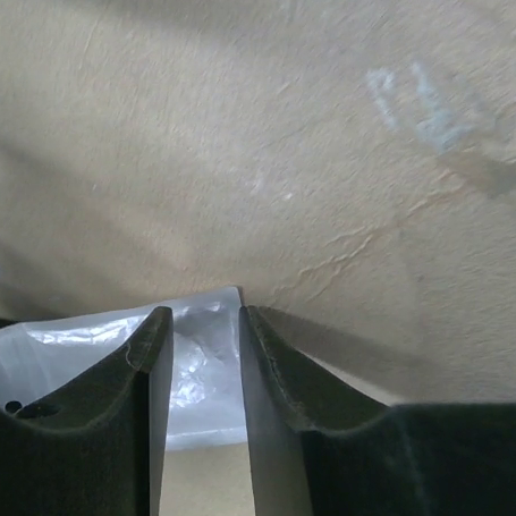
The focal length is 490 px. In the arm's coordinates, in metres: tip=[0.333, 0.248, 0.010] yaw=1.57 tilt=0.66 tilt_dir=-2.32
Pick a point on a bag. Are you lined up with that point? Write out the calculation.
Bag: pixel (210, 364)
Going straight down, the gripper lands at: (215, 306)
Offset right in the picture: about -0.001 m
Offset up in the picture: about -0.023 m
Picture right, in the arm's axes = (cos(yaw), sin(yaw)) = (cos(1.57), sin(1.57)) = (0.001, 1.000)
Picture up, in the arm's axes = (-sin(yaw), cos(yaw)) = (-1.000, 0.001)
Move = offset right * picture right + offset up * picture up = -0.001 * (0.001, 1.000) + (-0.023) * (-1.000, 0.001) = (0.023, -0.001) m
Target = tip + move = (0.333, 0.248) + (0.023, -0.001) = (0.356, 0.247) m
Distance to move = sqrt(0.023^2 + (-0.001)^2) = 0.023 m
Lined up (within 0.02 m)? 0.023 >= 0.02, so no
